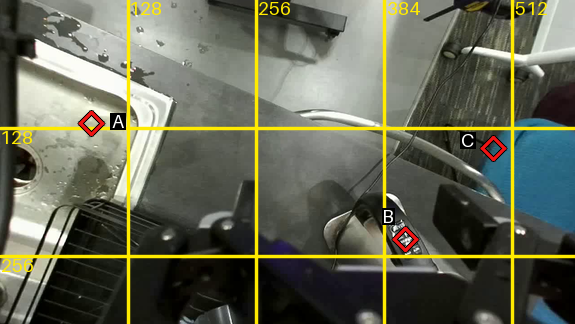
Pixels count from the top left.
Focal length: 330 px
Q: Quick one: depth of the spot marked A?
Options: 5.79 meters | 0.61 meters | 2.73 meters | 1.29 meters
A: 0.61 meters
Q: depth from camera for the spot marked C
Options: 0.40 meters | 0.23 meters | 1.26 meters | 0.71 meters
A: 1.26 meters
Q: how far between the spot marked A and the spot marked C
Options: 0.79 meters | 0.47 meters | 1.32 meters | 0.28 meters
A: 1.32 meters
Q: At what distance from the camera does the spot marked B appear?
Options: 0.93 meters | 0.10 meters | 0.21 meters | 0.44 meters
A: 0.44 meters
